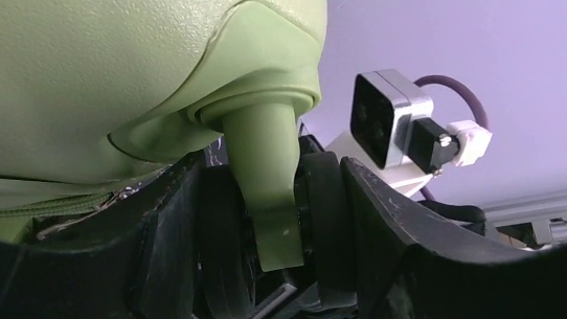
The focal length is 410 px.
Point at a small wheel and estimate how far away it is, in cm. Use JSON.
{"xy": [227, 275], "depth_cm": 12.3}
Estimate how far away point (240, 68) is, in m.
0.11
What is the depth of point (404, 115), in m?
0.20
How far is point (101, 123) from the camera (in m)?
0.11
